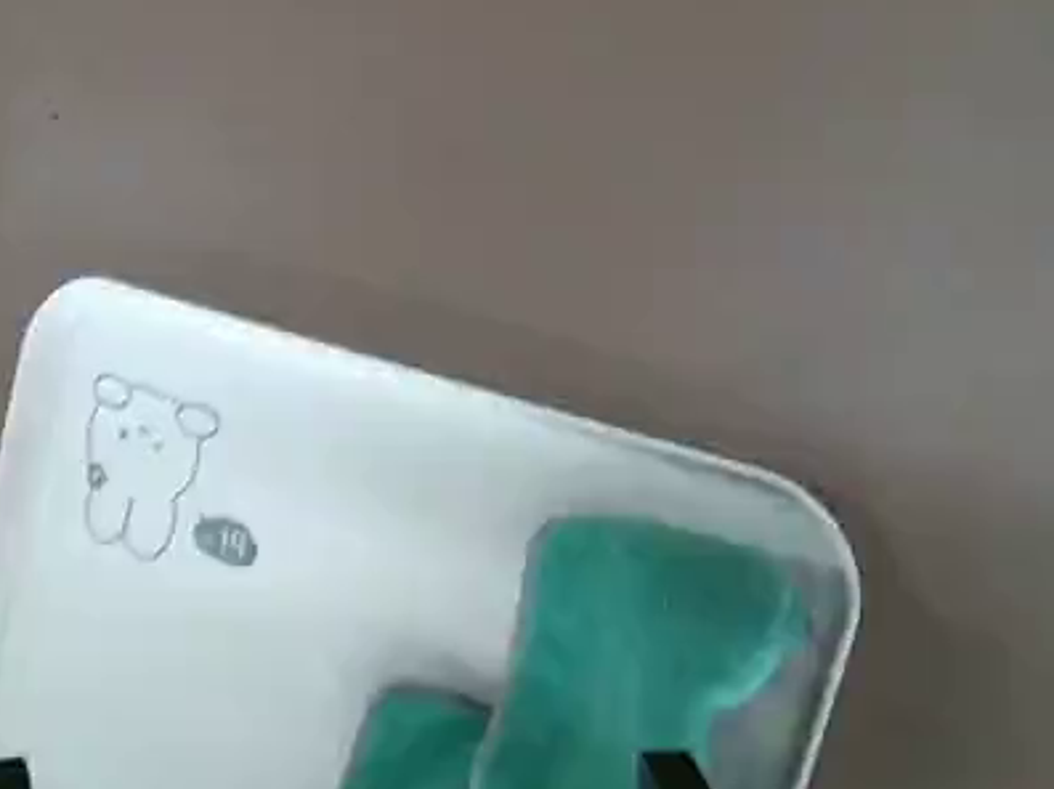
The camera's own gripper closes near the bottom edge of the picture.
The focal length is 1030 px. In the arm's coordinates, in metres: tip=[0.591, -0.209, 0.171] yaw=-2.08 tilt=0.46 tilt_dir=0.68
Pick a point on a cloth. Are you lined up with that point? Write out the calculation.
Cloth: pixel (588, 742)
Spot straight below the gripper: (593, 615)
Gap right in the image ≈ -0.001 m
Gap up in the image ≈ -0.035 m
Image right, in the arm's axes = (cos(yaw), sin(yaw)) = (cos(-2.08), sin(-2.08)) = (-0.487, -0.873)
Image up, in the arm's axes = (-sin(yaw), cos(yaw)) = (0.873, -0.487)
Move = gap right · image right + gap up · image up = -0.001 · (-0.487, -0.873) + (-0.035) · (0.873, -0.487) = (-0.030, 0.018) m
Target = tip + move = (0.591, -0.209) + (-0.030, 0.018) = (0.561, -0.191) m
Length of the move = √((-0.030)² + 0.018²) = 0.035 m
Lined up (within 0.02 m)? 0.035 ≥ 0.02, so no
